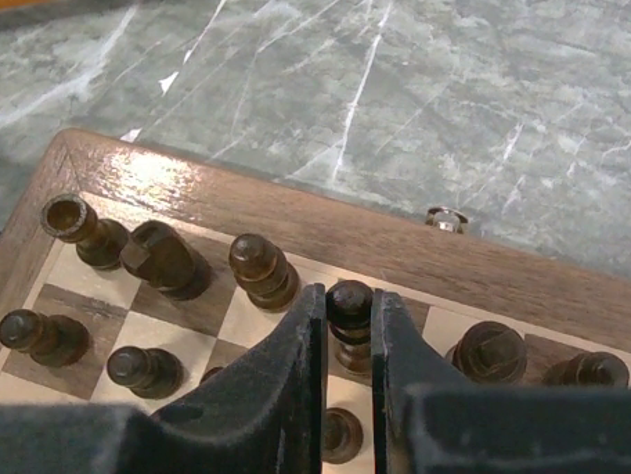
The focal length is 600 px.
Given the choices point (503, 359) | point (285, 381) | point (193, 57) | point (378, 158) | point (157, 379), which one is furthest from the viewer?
point (193, 57)

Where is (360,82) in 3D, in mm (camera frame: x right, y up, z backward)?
(19, 63, -245)

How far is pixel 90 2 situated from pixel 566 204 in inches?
8.69

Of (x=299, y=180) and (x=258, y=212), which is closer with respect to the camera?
(x=258, y=212)

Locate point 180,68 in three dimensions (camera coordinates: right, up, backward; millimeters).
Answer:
(-56, 70, -258)

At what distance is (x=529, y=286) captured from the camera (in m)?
0.186

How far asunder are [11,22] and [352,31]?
149mm

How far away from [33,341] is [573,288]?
0.527 ft

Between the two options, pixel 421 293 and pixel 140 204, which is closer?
pixel 421 293

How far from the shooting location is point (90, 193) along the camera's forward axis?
0.706 ft

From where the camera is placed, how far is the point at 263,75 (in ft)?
0.825

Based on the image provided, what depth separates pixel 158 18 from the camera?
0.267 metres

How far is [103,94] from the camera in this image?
10.14 inches

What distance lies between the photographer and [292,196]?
0.206 meters

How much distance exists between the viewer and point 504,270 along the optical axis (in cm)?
18.9

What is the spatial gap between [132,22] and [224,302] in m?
0.143

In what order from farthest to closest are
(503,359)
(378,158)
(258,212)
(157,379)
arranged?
(378,158) → (258,212) → (157,379) → (503,359)

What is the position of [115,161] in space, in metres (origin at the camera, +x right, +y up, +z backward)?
(-0.069, 0.026, -0.218)

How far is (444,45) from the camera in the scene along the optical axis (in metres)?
0.247

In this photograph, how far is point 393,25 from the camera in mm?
253

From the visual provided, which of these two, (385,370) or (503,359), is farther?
(503,359)

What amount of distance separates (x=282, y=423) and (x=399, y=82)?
19.0 cm

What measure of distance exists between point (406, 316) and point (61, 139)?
0.506ft
